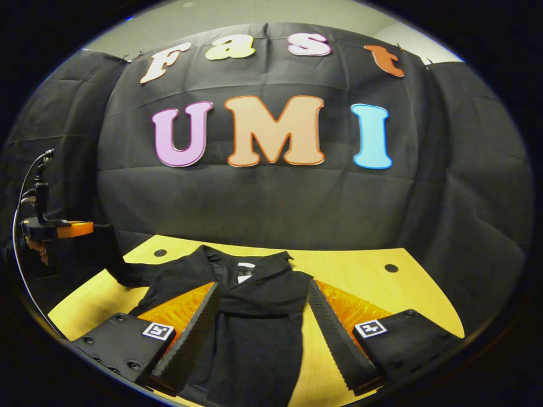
Q: Tell me the distance from the viewpoint to the point at column 183, row 154. Reply in plain English.
A: 26.8 inches, roughly.
Q: Depth to the point at column 375, row 142, please. Reply in plain English.
A: I'd estimate 24.5 inches.
Q: How far is the point at column 385, row 187 away from the point at column 318, row 247? Reply in plain English.
A: About 15.5 inches.
